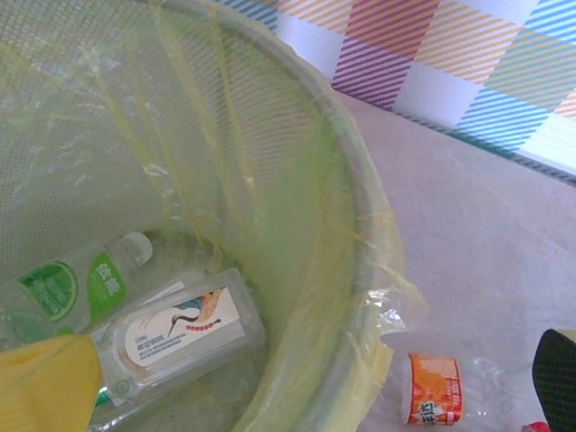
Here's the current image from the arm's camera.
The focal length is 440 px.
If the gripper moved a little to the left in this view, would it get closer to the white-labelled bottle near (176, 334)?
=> yes
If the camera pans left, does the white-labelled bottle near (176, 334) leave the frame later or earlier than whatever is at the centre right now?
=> later
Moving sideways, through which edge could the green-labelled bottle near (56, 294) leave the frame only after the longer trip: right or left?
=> right
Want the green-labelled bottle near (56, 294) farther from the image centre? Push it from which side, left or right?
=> right
